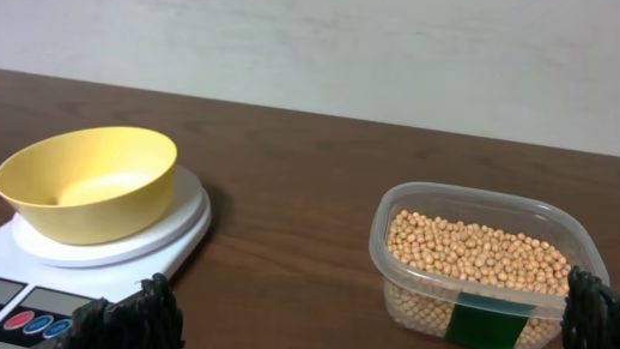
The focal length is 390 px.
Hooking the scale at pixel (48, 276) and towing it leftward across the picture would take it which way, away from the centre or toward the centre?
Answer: Away from the centre
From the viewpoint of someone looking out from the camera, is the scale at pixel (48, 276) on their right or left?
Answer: Left
